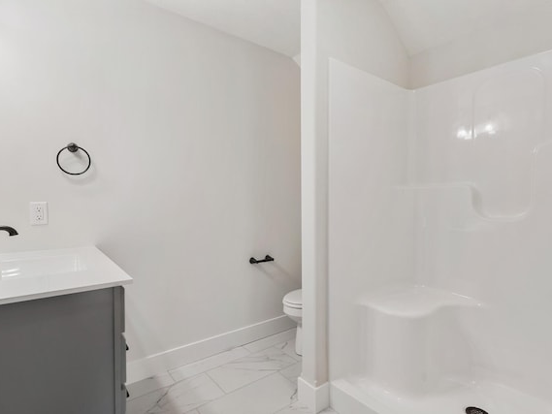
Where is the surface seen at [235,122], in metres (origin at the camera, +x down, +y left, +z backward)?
(-0.64, 0.31, -2.34)

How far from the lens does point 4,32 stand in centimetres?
153

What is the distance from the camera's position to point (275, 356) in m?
2.26

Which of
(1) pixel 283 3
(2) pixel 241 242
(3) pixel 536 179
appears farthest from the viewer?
(2) pixel 241 242

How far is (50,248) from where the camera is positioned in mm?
1639

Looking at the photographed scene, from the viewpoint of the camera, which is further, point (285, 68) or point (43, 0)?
point (285, 68)

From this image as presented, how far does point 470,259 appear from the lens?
185 cm

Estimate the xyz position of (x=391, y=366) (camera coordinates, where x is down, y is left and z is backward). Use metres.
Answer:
(0.84, -0.61, -1.64)

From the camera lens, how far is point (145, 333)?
197 cm

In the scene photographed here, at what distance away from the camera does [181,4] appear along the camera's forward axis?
77.7 inches

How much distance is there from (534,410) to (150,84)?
8.98 ft

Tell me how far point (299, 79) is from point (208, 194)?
4.42 ft

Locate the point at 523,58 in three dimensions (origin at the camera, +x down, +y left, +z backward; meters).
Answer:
(-0.79, -1.32, -1.65)

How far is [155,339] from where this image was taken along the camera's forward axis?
2.02m

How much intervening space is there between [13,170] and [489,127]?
8.52 ft

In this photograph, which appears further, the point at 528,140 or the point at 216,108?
the point at 216,108

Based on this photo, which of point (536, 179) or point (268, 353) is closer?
point (536, 179)

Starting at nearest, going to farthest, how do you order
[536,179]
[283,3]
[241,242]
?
[536,179]
[283,3]
[241,242]

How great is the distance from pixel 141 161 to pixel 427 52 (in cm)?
213

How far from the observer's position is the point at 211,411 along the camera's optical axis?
1661 millimetres

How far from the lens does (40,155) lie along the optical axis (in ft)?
5.31

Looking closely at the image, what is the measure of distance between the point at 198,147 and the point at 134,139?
42cm

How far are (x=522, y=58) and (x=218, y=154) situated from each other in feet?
6.18
